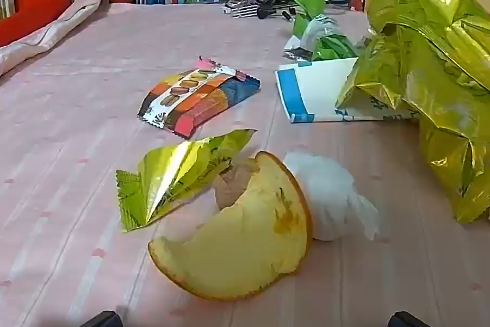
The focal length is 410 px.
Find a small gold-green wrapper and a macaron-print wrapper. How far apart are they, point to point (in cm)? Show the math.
Small gold-green wrapper: pixel (179, 176), depth ≈ 18.8 cm
Macaron-print wrapper: pixel (201, 92), depth ≈ 26.3 cm
Gap across the image ≈ 6.5 cm
Depth gap = 26.3 − 18.8 = 7.5 cm
Total distance = √(gap across the image² + depth gap²) = √(6.5² + 7.5²) = 9.9 cm
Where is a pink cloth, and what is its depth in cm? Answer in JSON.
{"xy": [4, 212], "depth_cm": 19.8}
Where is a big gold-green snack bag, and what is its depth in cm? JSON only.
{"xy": [457, 92], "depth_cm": 19.4}
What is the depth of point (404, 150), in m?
0.244
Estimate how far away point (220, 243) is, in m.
0.151
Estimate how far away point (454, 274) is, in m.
0.171
